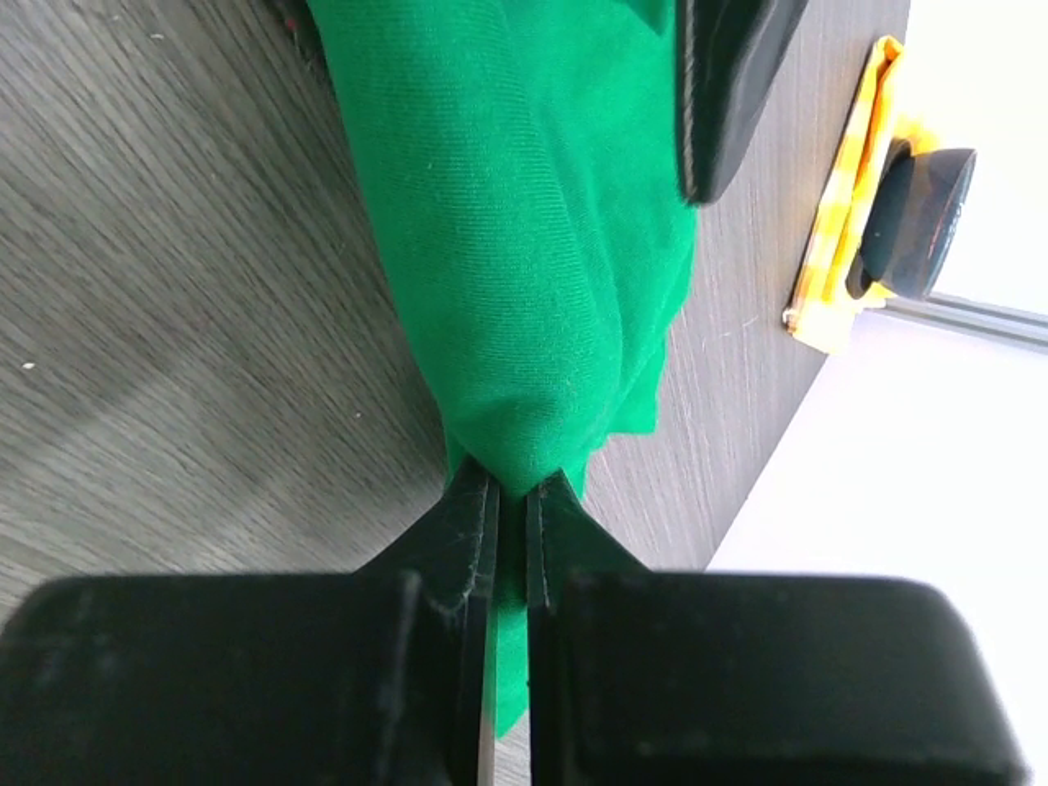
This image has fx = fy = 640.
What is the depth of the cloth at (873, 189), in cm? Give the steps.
Actual size ≈ 23.6 cm
Edge pixels: (823, 351), (902, 98)
Size in the image = √((902 − 823)² + (351 − 98)²) = 265 px
Distance from the camera = focal length × actual size ÷ size in the image = 640 × 23.6 ÷ 265 = 57.0 cm
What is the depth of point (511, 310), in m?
0.115
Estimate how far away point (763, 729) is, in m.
0.030
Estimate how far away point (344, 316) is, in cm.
19.6
